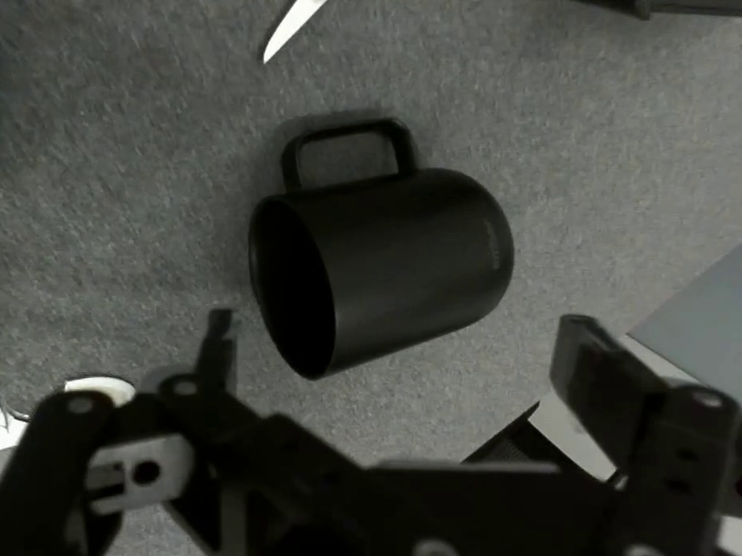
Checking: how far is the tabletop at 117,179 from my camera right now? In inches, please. 9.8 in
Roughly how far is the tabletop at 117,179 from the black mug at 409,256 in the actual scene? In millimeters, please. 126 mm
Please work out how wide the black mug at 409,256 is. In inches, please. 4.7 in
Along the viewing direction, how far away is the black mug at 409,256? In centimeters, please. 23.8 cm
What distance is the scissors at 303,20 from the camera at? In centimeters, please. 24.8 cm
